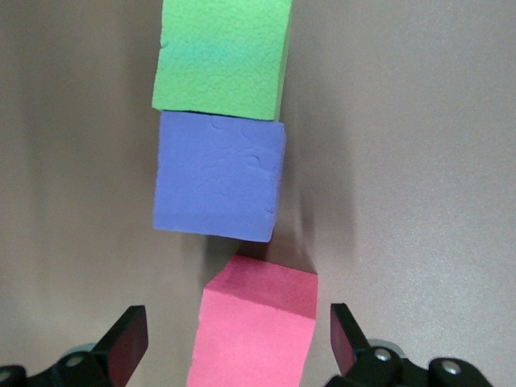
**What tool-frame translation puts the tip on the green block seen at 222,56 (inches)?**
left 0.3, up 5.0, back 0.1

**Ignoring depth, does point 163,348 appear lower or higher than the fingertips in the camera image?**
lower

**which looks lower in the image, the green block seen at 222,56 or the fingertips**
the fingertips

